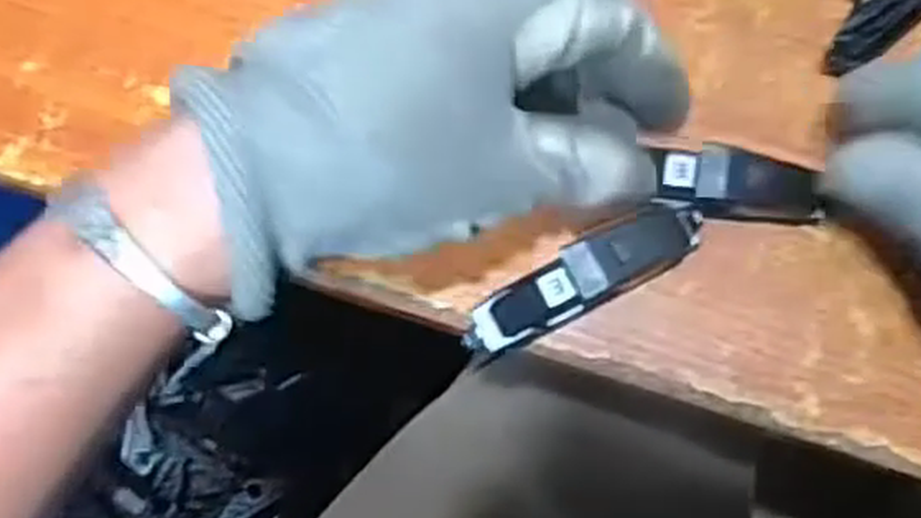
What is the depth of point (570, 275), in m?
0.310
